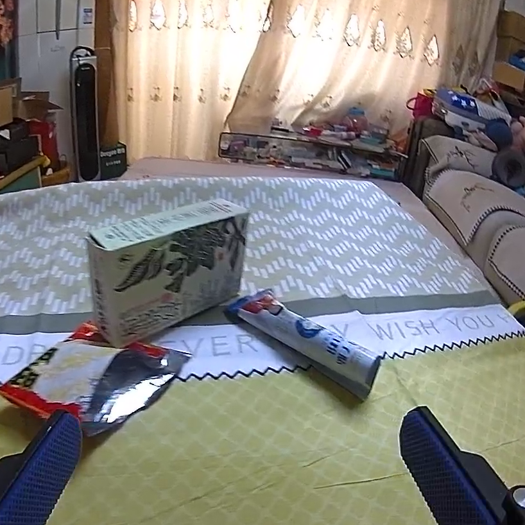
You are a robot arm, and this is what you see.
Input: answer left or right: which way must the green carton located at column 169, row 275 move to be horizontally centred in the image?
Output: right
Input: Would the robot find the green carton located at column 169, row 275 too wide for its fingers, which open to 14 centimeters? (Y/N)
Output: N
